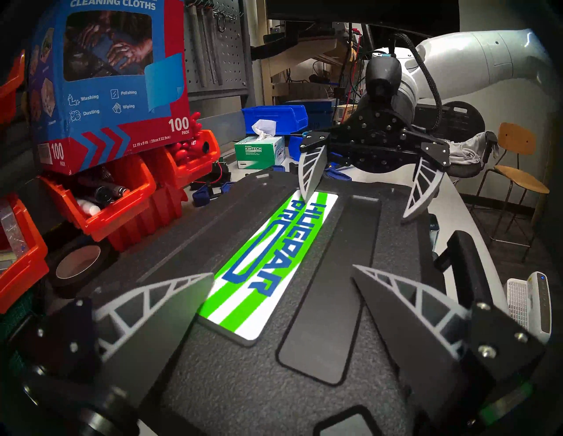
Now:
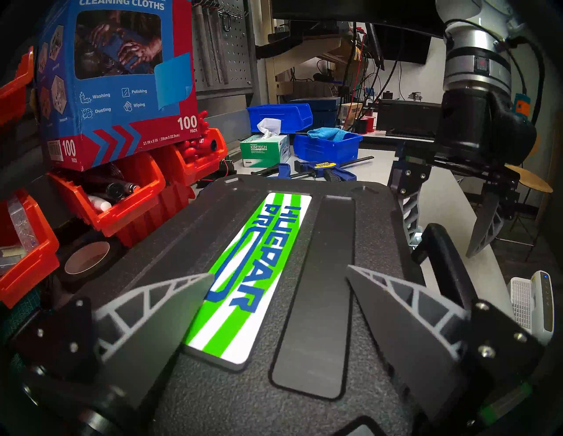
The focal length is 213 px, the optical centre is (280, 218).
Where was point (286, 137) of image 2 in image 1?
[281, 139]
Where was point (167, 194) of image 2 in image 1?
[158, 197]
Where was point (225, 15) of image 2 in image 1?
[220, 15]
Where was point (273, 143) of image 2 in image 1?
[268, 144]
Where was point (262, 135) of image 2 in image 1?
[257, 136]
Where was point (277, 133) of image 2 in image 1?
[272, 134]
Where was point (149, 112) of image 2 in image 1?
[139, 113]
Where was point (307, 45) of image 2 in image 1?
[302, 47]
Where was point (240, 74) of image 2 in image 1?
[234, 75]
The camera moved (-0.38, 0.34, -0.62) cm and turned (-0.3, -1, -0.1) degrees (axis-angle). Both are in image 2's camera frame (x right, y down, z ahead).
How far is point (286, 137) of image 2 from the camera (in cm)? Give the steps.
In image 1: (281, 139)
Lens distortion: small
Corrected for the turn = (281, 139) rotated by (0.3, 1, 0.1) degrees = (285, 138)
Shift in x = 285 - 286 = -1 px, too small to triangulate
Depth by eye ≈ 63.6 cm
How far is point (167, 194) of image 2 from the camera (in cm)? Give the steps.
In image 1: (158, 197)
Lens distortion: small
Corrected for the turn = (158, 197) rotated by (0.3, 1, 0.1) degrees = (163, 196)
Shift in x = 163 - 167 = -4 px, too small to triangulate
Depth by eye ≈ 36.3 cm
